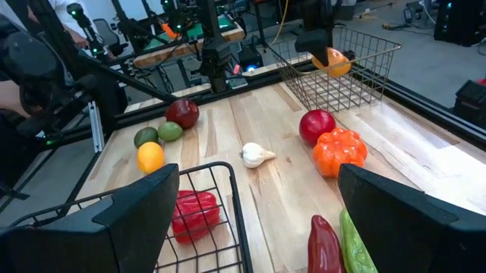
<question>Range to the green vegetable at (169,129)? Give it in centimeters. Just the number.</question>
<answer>59.7</answer>
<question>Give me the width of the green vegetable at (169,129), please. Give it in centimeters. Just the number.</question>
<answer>5.8</answer>
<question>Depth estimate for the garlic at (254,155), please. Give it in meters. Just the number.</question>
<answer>0.444</answer>
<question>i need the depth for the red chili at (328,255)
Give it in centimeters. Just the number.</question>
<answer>26.5</answer>
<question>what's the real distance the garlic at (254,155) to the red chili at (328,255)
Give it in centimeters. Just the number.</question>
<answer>21.5</answer>
